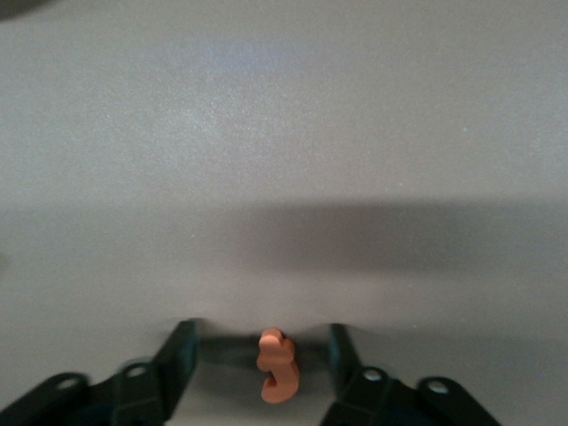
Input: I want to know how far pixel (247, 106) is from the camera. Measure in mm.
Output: ~145 mm
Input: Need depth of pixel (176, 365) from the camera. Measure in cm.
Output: ~13.0 cm
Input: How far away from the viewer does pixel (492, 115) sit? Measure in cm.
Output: ~13.7 cm
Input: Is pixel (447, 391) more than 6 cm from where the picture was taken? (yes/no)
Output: yes
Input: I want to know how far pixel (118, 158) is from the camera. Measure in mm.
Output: ~152 mm
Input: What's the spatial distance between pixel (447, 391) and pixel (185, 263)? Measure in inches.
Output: ~4.4 in
